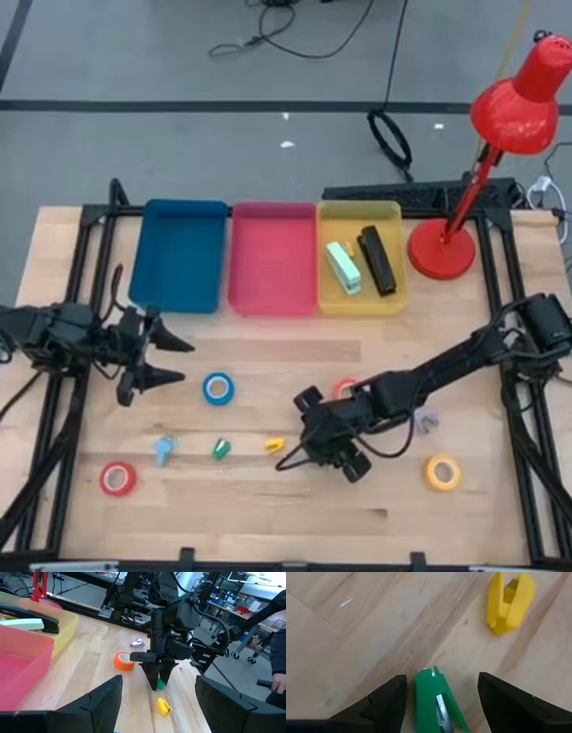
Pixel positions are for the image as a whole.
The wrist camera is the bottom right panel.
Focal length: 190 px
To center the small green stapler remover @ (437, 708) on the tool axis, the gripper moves 0.4 cm to the left and 0.6 cm down.
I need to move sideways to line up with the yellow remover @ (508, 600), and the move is 4.2 cm to the right.
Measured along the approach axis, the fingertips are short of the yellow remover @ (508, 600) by 2.2 cm.
